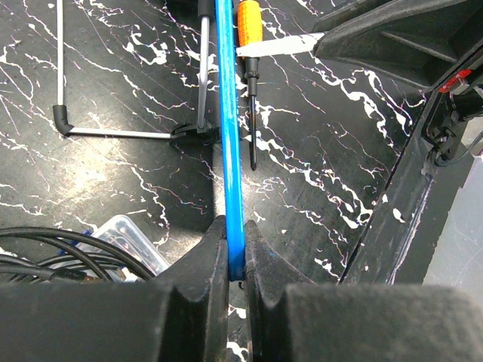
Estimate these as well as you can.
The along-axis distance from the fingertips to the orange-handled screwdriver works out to 27.4 centimeters.
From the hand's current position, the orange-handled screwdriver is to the right.
